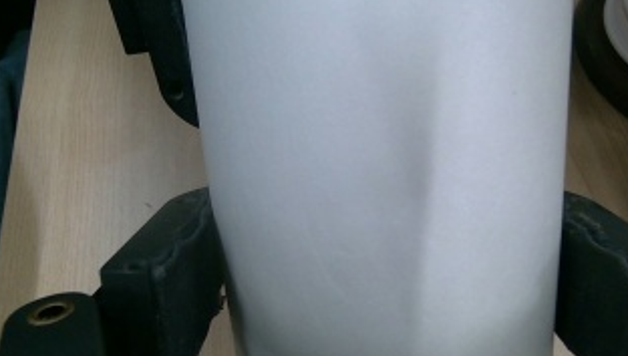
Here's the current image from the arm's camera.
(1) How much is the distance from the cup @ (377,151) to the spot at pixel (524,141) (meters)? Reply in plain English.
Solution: The cup @ (377,151) and the spot at pixel (524,141) are 0.023 m apart.
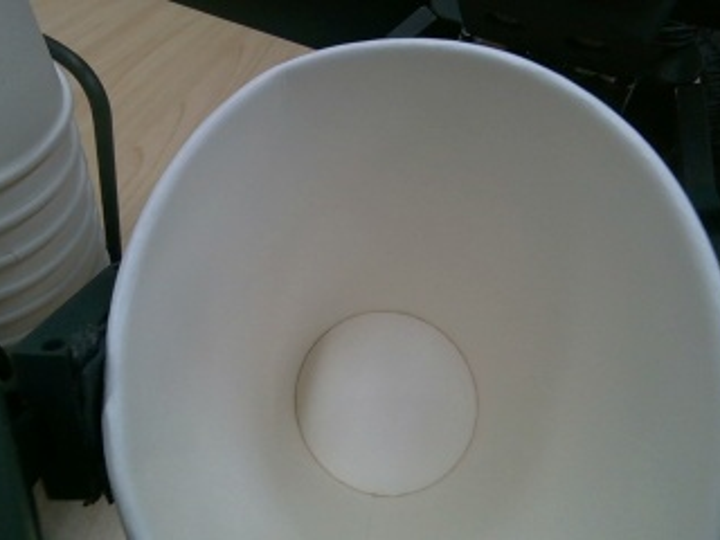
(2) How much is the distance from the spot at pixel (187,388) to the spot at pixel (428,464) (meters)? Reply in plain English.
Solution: The spot at pixel (187,388) and the spot at pixel (428,464) are 0.068 m apart.
